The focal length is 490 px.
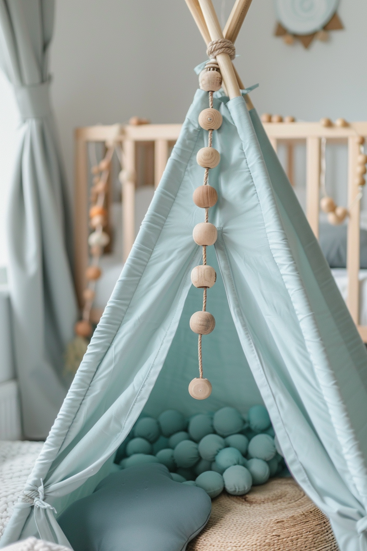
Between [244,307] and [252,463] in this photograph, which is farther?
[252,463]

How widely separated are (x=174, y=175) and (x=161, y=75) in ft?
6.66

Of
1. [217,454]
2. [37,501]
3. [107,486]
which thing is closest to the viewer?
[37,501]

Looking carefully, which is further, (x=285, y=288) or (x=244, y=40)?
(x=244, y=40)

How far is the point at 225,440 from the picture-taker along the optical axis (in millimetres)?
1573

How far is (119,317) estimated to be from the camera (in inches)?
45.0

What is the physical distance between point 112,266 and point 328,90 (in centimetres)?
163

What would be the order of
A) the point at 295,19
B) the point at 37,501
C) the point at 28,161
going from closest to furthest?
the point at 37,501
the point at 28,161
the point at 295,19

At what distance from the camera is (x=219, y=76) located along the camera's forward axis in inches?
47.2

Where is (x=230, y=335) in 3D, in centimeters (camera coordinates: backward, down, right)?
(-167, 20, 16)

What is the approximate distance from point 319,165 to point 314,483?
126cm

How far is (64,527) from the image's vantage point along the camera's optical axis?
1131 mm

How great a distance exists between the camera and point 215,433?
1.64 meters

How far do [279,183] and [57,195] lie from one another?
1119 mm

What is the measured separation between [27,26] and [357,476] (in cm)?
194

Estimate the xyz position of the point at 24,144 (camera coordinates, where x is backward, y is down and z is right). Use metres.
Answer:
(-2.01, -0.54, -0.65)

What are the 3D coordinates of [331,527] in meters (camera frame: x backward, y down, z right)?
(-1.09, 0.56, 0.33)

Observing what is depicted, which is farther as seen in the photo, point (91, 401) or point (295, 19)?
point (295, 19)

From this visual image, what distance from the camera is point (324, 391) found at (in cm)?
101

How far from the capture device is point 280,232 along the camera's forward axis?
1086 millimetres

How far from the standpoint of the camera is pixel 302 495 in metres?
1.33

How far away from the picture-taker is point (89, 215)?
237 centimetres

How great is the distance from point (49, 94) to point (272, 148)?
122 cm
